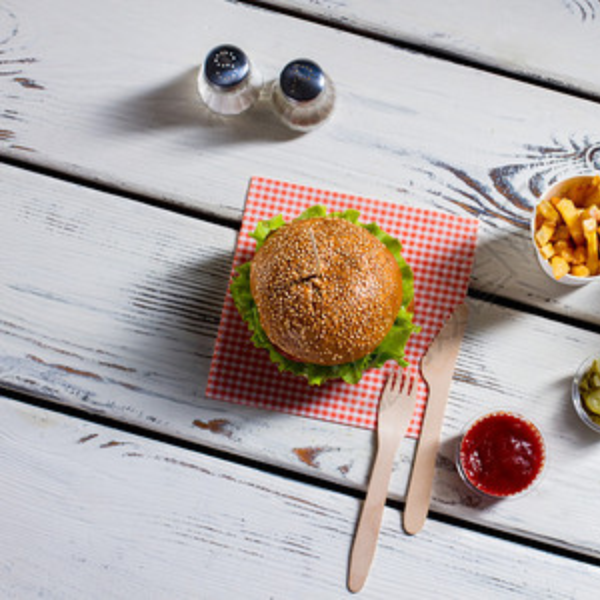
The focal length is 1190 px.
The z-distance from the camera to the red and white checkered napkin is 847mm.
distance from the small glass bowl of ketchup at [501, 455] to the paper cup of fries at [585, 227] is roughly 169mm
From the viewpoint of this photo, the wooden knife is 840mm away.
